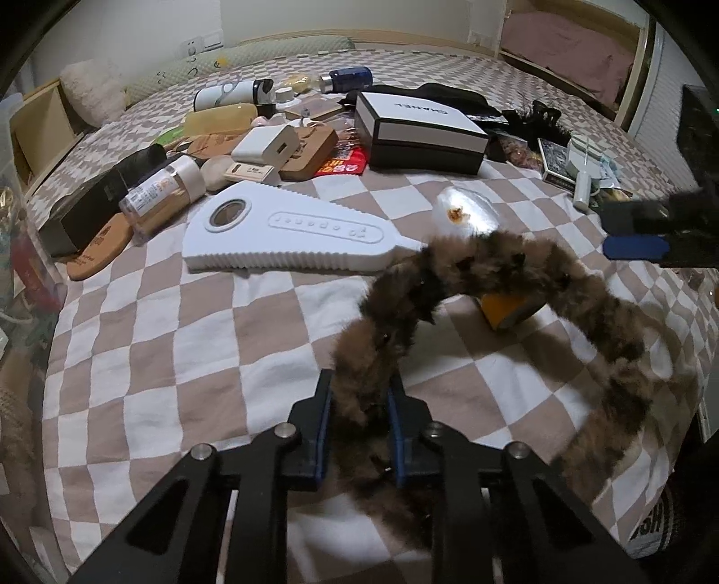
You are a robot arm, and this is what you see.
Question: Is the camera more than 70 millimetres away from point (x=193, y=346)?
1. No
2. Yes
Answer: 2. Yes

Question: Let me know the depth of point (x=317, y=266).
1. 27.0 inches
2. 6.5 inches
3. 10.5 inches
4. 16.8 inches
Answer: 2. 6.5 inches

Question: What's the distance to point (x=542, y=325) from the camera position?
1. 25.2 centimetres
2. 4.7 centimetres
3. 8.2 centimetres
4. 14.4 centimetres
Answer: 4. 14.4 centimetres

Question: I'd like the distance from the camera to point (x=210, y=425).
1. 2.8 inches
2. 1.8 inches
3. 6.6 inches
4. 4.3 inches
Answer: 4. 4.3 inches

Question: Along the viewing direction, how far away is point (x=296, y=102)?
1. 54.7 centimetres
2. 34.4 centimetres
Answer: 2. 34.4 centimetres

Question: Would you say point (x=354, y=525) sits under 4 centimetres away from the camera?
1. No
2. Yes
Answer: 1. No

